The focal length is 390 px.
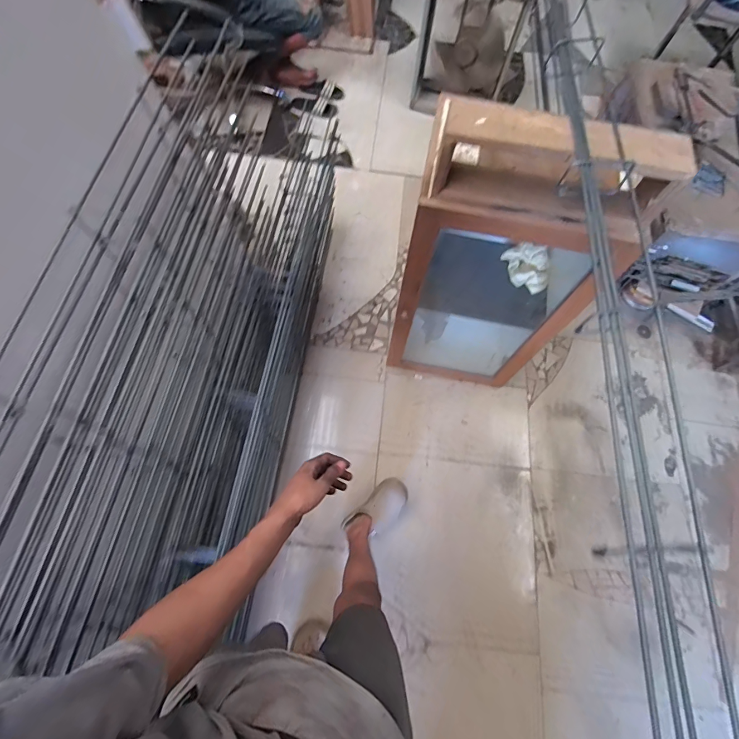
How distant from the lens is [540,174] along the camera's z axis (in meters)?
0.88

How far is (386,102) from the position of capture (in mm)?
2367

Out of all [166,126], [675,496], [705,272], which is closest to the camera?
[166,126]

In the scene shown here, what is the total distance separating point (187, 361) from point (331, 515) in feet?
2.71

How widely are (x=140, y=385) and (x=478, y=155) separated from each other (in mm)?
907

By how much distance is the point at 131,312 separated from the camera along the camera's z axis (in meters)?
0.77

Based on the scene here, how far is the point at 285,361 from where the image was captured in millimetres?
1324

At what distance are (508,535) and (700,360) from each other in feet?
4.16

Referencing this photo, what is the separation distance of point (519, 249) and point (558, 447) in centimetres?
80.9

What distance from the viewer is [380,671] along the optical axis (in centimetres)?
65.9

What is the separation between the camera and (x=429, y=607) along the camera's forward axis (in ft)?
4.53

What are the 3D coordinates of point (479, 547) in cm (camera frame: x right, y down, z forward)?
(40.8, 66.1, 145.2)

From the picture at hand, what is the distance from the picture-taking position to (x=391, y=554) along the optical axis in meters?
1.41

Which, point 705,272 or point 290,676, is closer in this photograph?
point 290,676

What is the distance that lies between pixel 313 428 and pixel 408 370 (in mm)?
467

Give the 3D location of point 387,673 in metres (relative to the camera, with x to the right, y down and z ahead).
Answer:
(0.030, 0.512, 0.656)

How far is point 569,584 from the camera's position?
1412 mm

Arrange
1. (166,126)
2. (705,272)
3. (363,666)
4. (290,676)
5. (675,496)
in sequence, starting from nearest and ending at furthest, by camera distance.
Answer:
(290,676)
(363,666)
(166,126)
(675,496)
(705,272)

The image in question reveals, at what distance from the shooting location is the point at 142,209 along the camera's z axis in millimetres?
767

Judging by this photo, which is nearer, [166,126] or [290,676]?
[290,676]

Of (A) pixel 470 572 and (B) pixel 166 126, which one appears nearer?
(B) pixel 166 126

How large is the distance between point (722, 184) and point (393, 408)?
161.5 centimetres

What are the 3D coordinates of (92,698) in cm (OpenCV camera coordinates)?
(-20.6, 24.4, 28.9)
